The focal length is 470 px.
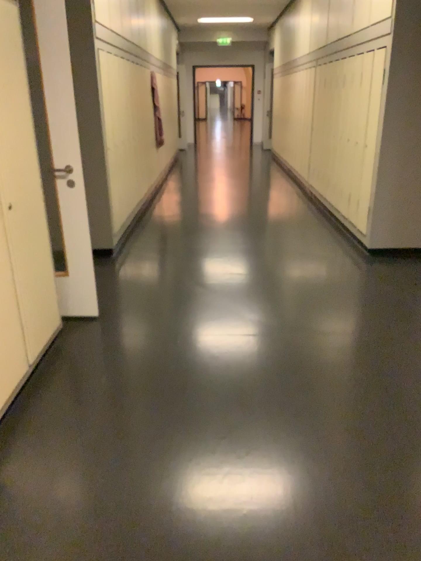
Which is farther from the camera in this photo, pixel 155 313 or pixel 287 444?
pixel 155 313

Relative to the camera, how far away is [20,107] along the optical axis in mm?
2260

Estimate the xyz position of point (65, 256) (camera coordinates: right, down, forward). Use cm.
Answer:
(-90, -11, 296)

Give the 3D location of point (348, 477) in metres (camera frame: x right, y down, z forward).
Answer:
(0.54, 0.79, 1.84)

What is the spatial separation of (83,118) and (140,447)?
2.64 metres

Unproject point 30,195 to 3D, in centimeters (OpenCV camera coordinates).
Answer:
(-90, -40, 238)

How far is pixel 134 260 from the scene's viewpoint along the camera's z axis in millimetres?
4246

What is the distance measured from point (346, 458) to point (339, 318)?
1326 mm

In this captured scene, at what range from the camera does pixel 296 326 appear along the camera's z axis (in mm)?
3033

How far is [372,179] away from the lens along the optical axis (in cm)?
413

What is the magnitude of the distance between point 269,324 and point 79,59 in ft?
7.95

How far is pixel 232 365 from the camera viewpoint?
2613 mm

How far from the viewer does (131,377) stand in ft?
8.26

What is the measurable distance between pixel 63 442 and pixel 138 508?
508mm

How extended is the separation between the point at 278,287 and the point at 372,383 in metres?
1.34

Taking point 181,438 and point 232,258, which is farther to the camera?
point 232,258

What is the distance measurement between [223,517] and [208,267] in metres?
2.59

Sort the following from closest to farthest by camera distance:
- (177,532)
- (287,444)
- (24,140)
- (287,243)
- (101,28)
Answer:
1. (177,532)
2. (287,444)
3. (24,140)
4. (101,28)
5. (287,243)

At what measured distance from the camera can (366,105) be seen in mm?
4320

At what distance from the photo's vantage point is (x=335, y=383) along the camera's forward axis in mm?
2441

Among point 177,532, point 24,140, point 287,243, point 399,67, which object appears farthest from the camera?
point 287,243

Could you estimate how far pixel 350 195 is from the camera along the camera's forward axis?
15.5 ft

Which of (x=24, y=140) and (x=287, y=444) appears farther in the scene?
(x=24, y=140)
